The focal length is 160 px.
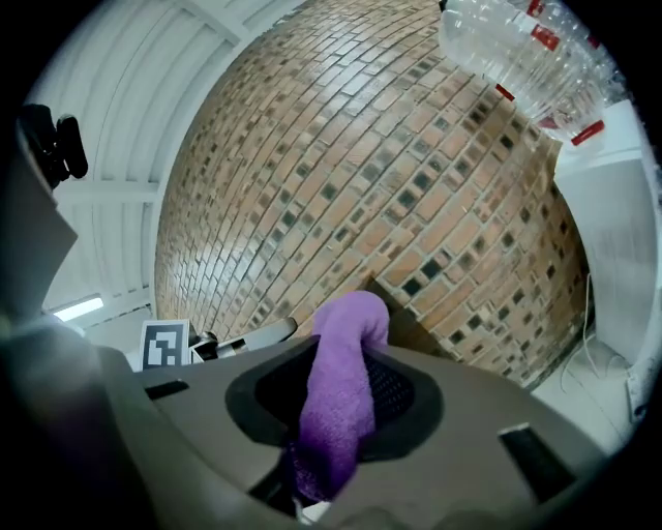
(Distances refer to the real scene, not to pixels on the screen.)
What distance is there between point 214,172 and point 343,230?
2.251ft

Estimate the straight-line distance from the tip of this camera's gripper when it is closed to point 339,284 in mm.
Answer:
375

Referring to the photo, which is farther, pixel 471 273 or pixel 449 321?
pixel 449 321

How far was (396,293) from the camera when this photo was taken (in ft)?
1.419

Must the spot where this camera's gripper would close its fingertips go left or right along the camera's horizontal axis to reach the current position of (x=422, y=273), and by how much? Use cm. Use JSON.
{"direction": "right", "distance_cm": 26.0}

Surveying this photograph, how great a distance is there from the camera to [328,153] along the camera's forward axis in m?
0.417

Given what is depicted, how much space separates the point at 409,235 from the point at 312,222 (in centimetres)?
28.3

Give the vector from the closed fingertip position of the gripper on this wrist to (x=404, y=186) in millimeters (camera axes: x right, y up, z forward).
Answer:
(203, 253, 268)

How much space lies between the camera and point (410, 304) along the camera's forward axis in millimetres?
425

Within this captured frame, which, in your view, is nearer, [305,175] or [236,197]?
[305,175]

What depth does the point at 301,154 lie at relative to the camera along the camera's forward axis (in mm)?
442

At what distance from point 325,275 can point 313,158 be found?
371mm

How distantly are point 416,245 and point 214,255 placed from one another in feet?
2.754

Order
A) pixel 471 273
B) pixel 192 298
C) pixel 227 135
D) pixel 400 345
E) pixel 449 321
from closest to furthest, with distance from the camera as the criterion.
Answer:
1. pixel 471 273
2. pixel 449 321
3. pixel 400 345
4. pixel 227 135
5. pixel 192 298

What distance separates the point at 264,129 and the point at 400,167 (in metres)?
0.519

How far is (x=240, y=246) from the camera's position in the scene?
1.914ft

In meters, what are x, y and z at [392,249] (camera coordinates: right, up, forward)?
(0.168, 0.031, 0.415)

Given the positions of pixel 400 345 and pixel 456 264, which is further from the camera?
pixel 400 345

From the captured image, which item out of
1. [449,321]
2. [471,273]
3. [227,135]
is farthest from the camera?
[227,135]

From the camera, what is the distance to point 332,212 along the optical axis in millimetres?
447

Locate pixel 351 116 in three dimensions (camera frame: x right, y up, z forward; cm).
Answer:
(5.8, 44.2, 37.3)

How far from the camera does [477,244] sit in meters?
0.338

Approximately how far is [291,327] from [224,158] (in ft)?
2.548

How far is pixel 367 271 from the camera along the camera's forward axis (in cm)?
44.7

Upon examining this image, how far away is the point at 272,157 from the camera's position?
0.474 m

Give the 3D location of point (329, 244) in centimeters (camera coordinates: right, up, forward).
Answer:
(-0.8, 5.0, 46.8)

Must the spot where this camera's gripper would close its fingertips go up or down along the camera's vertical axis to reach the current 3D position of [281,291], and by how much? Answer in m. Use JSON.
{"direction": "down", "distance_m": 0.058}
